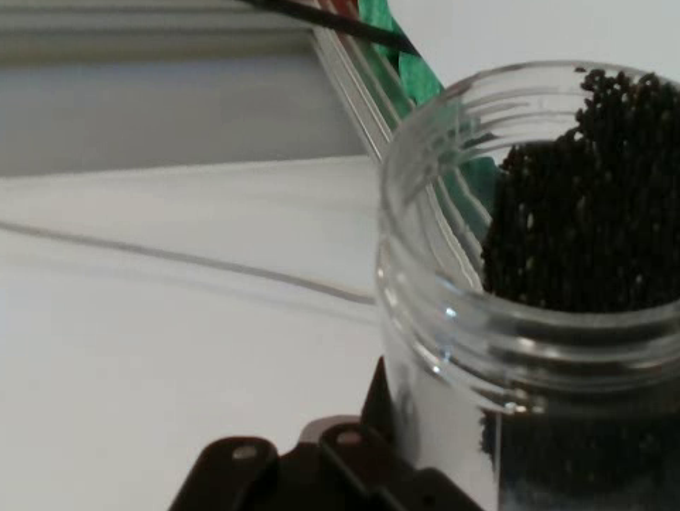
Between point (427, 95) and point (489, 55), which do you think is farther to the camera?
point (427, 95)

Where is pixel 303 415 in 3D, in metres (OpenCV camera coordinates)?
(-0.031, 0.135, 0.723)

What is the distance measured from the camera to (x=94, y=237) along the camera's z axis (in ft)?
2.81

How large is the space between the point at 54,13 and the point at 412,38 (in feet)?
1.71

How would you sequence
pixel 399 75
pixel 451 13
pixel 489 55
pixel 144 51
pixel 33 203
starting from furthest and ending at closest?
pixel 144 51 → pixel 399 75 → pixel 33 203 → pixel 451 13 → pixel 489 55

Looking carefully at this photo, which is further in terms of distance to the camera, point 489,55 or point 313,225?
point 313,225

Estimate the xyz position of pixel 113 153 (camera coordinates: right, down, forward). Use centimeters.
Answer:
(-25.1, -11.3, 96.1)

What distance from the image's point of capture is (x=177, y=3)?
3.687 ft

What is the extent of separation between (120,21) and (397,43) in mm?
424

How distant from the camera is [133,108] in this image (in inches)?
40.56

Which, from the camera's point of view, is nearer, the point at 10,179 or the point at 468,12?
the point at 468,12

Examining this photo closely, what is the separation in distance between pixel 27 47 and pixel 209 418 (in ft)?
2.03

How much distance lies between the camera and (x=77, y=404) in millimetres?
710

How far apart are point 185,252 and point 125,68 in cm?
35.2

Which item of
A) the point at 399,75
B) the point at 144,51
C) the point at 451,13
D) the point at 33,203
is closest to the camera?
the point at 451,13

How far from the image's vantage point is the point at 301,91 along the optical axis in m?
1.11

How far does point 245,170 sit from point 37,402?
0.37m

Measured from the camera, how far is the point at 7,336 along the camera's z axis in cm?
75.4

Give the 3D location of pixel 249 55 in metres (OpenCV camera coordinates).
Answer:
(-0.122, -0.270, 1.158)

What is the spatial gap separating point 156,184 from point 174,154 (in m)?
0.06

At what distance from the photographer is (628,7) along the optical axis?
49.4 cm

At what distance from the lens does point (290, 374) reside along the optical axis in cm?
75.5

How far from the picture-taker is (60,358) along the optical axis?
2.433 ft
